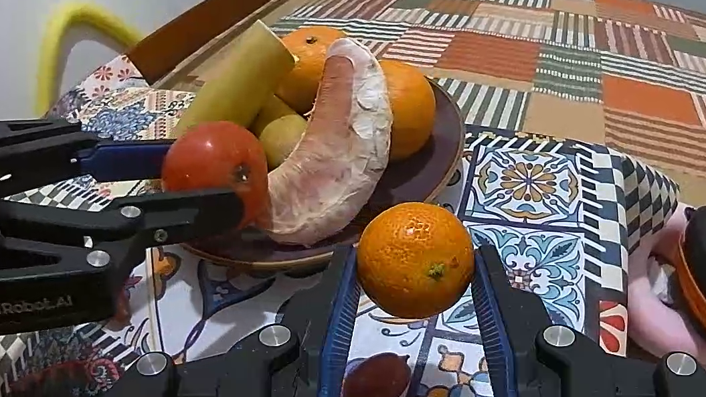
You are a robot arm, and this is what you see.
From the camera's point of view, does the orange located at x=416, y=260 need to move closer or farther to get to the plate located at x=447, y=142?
farther

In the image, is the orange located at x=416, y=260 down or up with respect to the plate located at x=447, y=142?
down

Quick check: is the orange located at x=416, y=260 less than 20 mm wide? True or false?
False.

